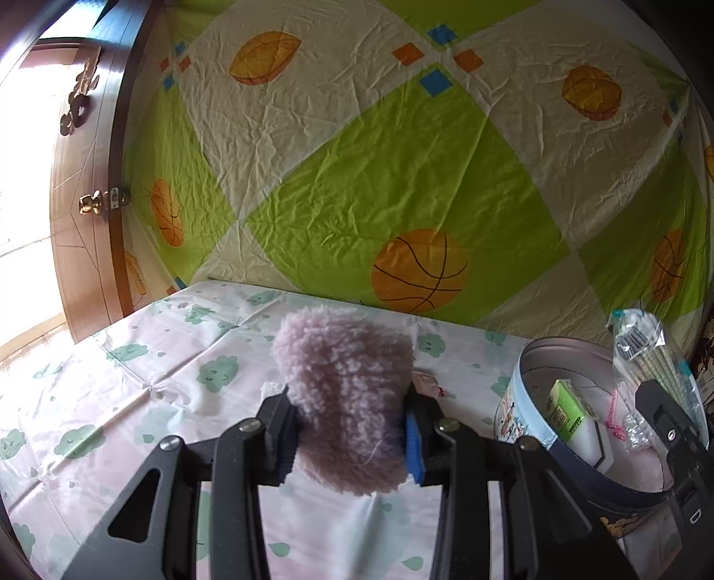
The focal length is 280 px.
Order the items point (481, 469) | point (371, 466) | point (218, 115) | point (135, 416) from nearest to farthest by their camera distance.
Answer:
point (481, 469) → point (371, 466) → point (135, 416) → point (218, 115)

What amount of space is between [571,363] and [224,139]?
676mm

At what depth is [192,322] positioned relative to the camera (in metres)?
0.38

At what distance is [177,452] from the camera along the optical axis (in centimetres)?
6.1

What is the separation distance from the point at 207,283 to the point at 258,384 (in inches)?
14.11

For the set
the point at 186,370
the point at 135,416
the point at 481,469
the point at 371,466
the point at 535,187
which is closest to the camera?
the point at 481,469

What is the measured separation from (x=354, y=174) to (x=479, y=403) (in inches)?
13.67

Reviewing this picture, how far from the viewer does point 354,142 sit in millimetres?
347

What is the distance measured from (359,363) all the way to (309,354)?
0.057ft

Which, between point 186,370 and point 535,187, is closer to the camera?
point 186,370

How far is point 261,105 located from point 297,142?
10.7 centimetres

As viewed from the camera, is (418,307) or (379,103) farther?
(418,307)

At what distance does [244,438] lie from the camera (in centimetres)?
7.2

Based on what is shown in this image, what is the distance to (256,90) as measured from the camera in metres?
0.34

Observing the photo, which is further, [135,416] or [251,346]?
[251,346]

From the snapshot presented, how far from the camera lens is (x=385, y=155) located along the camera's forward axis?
1.129 ft

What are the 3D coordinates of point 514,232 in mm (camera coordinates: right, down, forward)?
(243, -107, 339)

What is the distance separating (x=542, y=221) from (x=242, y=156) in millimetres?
497

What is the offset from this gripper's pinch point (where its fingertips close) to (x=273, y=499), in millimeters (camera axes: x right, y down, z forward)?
(-55, 106, 26)

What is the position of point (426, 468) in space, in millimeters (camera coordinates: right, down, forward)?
(22, 47, 66)

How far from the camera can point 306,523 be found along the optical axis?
0.14 metres

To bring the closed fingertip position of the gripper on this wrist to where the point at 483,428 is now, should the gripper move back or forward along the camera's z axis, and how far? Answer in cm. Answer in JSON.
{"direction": "forward", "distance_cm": 10.5}

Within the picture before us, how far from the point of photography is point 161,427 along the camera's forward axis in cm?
19.3

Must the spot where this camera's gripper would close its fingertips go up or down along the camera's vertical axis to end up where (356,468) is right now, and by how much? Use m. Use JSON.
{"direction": "down", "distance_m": 0.024}

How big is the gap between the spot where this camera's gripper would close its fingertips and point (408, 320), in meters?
0.33

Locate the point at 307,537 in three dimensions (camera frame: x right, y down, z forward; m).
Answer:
(-0.028, 0.154, 0.131)

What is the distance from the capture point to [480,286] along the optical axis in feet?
1.31
